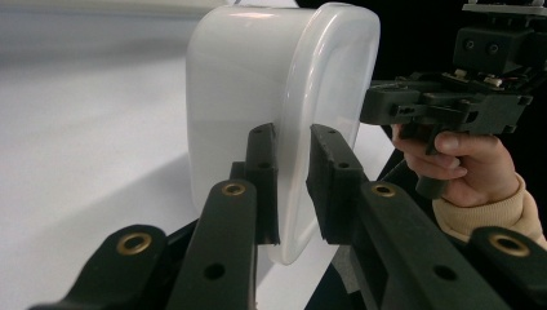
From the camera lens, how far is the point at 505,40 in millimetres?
193

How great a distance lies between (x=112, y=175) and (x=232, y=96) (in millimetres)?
102

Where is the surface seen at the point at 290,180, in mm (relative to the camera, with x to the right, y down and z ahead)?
(8, 12, 132)

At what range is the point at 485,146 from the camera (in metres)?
0.226

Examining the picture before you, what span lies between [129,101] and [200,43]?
98 mm

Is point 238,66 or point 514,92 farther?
point 514,92

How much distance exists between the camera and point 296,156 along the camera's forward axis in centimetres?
12.7

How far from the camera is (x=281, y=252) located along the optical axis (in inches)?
6.01

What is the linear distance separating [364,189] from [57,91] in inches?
7.97

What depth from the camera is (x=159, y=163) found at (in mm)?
207

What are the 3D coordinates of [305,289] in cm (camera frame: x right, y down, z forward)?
(2.8, 11.9, 24.7)

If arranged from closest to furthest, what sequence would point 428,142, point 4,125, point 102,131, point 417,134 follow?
point 4,125 → point 102,131 → point 428,142 → point 417,134

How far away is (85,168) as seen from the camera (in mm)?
173

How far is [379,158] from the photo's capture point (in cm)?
47.6

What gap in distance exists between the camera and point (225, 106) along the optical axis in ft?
0.490

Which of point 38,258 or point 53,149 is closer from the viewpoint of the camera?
point 38,258

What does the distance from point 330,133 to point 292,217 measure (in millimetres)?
54

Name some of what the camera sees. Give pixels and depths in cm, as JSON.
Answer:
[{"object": "box", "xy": [284, 122], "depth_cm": 12.2}]
